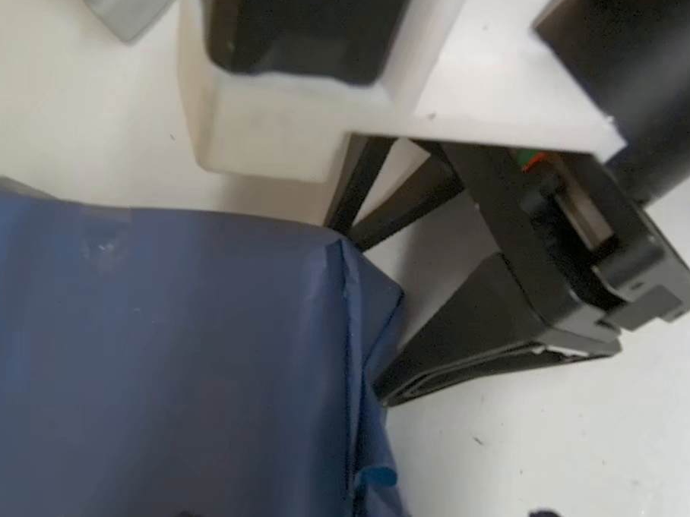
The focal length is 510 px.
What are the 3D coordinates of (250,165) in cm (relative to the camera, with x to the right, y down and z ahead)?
(-1.7, -1.6, 9.6)

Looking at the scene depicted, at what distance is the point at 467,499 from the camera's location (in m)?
0.187

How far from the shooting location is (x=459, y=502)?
18.8 centimetres

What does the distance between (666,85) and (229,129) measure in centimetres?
9.3

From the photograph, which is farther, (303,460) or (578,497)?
(578,497)

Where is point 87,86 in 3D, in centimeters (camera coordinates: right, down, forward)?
(-15.4, -9.7, 31.1)

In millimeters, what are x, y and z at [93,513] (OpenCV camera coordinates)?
(-81, 78, 170)

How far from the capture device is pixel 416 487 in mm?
195

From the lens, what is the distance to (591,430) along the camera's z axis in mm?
177

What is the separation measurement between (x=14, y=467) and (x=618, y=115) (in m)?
0.214

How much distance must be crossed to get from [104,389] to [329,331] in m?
0.084

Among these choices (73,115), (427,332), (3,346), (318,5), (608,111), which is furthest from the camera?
(73,115)

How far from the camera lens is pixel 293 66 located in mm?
84

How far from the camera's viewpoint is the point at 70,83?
31.7 centimetres

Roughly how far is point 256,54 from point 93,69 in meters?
0.280

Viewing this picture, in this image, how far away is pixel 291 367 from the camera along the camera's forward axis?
15.4 cm

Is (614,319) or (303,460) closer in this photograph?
(614,319)

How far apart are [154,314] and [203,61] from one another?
0.373 feet

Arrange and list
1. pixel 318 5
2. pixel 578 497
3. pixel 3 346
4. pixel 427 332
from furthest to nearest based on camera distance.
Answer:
1. pixel 3 346
2. pixel 578 497
3. pixel 427 332
4. pixel 318 5

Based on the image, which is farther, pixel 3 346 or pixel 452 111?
pixel 3 346

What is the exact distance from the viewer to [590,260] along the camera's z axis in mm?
113

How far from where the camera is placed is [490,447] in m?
0.188

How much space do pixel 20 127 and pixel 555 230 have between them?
334 millimetres
